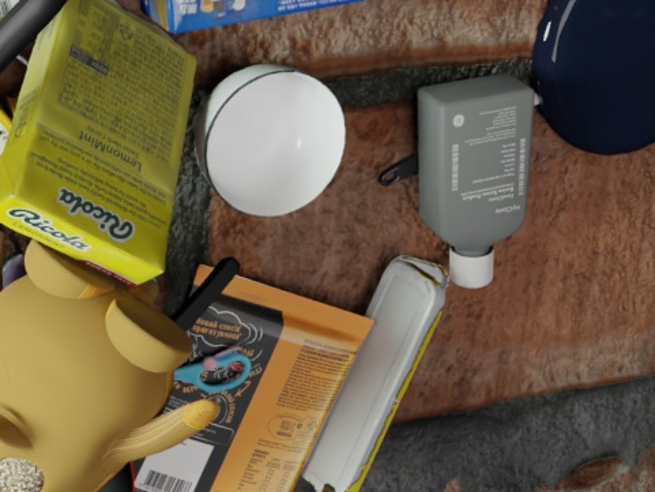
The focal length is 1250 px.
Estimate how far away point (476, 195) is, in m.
1.000
